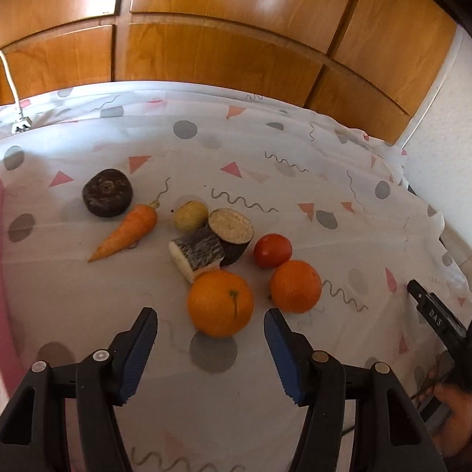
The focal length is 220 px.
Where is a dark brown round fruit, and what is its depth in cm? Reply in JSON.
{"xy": [108, 194], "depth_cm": 15.6}
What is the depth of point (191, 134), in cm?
25.1
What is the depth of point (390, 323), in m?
0.171
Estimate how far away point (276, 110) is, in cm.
34.7
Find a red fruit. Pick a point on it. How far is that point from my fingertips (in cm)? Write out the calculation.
Where the fingertips would meet: pixel (209, 311), depth: about 13.1 cm
Red fruit: pixel (273, 249), depth: about 16.2 cm
Forward = object depth - fingertip depth = 16.2 - 13.1 = 3.1 cm
Right of the fingertips: about 4.7 cm
Down from the fingertips: about -3.7 cm
Straight-line distance = sqrt(forward^2 + right^2 + down^2) = sqrt(3.1^2 + 4.7^2 + (-3.7)^2) = 6.7 cm
